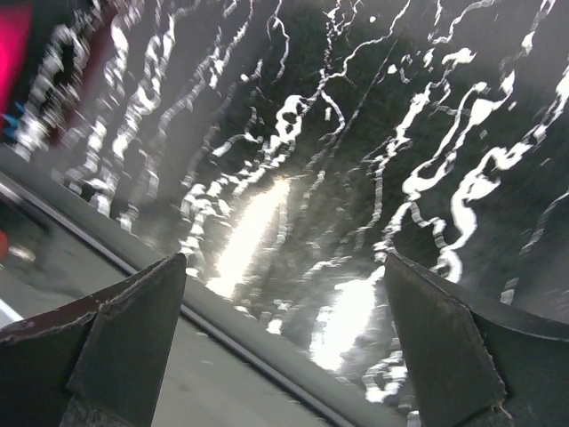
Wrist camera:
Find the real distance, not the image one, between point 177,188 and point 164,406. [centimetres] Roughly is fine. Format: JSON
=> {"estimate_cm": 22}
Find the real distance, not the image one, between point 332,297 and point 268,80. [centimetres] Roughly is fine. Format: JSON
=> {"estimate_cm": 21}
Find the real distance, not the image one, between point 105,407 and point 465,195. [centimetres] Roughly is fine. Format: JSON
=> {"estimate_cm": 28}
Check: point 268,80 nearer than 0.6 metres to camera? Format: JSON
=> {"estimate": true}
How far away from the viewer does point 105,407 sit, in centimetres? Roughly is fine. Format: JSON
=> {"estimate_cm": 8}
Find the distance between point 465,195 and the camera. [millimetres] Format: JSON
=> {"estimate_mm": 281}
